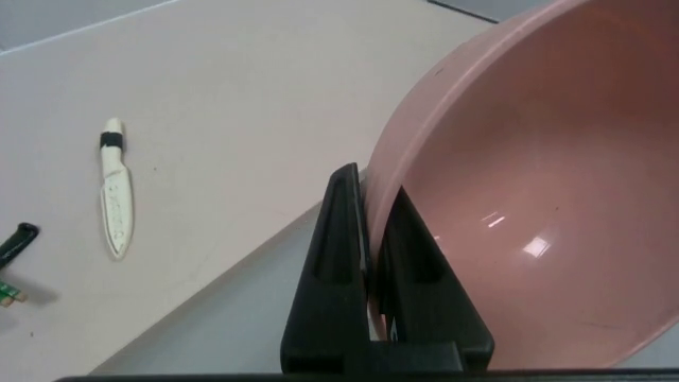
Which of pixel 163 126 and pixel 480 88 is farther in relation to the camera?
pixel 163 126

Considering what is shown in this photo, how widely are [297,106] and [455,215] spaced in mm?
358

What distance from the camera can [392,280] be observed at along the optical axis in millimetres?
80

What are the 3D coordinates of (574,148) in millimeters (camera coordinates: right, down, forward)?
(103, -21, 149)

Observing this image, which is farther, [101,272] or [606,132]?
[101,272]

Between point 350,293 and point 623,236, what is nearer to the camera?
point 350,293

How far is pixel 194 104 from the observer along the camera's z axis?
1.550ft

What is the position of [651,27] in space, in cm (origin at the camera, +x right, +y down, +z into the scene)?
(9.8, -5.3, 10.7)

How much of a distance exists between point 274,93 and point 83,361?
37.6 cm

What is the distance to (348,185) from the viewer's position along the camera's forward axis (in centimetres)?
10.3

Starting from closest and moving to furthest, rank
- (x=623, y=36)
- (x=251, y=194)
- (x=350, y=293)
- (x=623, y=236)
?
(x=350, y=293), (x=623, y=36), (x=623, y=236), (x=251, y=194)

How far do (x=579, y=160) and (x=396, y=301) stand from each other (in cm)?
12.8

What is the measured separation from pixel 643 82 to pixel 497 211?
71mm

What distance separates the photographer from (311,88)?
50.6cm

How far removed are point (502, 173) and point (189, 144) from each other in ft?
1.190

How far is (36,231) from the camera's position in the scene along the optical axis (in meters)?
0.318

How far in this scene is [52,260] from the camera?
0.982 feet

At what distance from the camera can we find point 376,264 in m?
0.088

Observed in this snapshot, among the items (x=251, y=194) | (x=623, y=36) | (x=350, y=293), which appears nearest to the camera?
(x=350, y=293)

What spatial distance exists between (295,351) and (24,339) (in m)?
0.305

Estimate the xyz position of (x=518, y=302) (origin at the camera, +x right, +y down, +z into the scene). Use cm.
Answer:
(8.2, 4.9, 15.5)

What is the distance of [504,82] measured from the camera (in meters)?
0.126

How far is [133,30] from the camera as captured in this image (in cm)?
64.2
